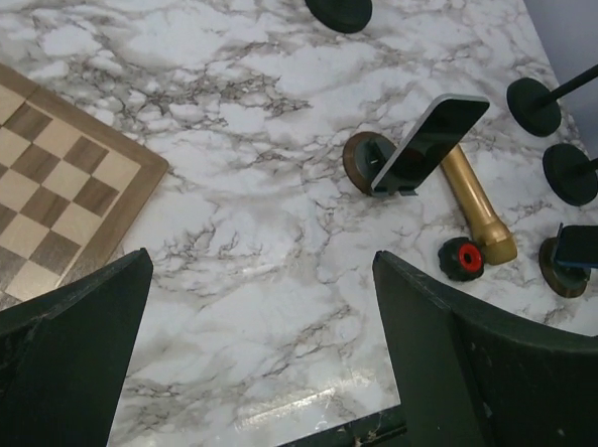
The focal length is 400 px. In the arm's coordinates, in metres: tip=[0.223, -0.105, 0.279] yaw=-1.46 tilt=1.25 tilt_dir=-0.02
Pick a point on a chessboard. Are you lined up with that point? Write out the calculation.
Chessboard: pixel (51, 185)
Spot straight below the gripper: (172, 316)
Error right in the image ~ -0.121 m
Error up in the image ~ 0.110 m
Image right, in the arm's axes = (cos(yaw), sin(yaw)) = (cos(-1.46), sin(-1.46)) = (0.111, -0.994)
Image up, in the arm's axes = (-sin(yaw), cos(yaw)) = (0.994, 0.111)
Move = error right * image right + error up * image up = -0.121 * (0.111, -0.994) + 0.110 * (0.994, 0.111) = (0.096, 0.132) m
Target = tip + move = (0.223, -0.105) + (0.096, 0.132) = (0.319, 0.027) m
Distance to move = sqrt(0.096**2 + 0.132**2) = 0.163 m
Lined up (within 0.02 m)? 0.163 >= 0.02, so no
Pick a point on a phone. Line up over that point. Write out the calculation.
Phone: pixel (451, 115)
Spot straight below the gripper: (172, 316)
Error right in the image ~ 0.237 m
Error up in the image ~ 0.190 m
Image right, in the arm's axes = (cos(yaw), sin(yaw)) = (cos(-1.46), sin(-1.46)) = (0.111, -0.994)
Image up, in the arm's axes = (-sin(yaw), cos(yaw)) = (0.994, 0.111)
Move = error right * image right + error up * image up = 0.237 * (0.111, -0.994) + 0.190 * (0.994, 0.111) = (0.215, -0.214) m
Target = tip + move = (0.223, -0.105) + (0.215, -0.214) = (0.438, -0.319) m
Distance to move = sqrt(0.215**2 + (-0.214)**2) = 0.303 m
Lined up already (within 0.02 m)? 0.303 >= 0.02, so no
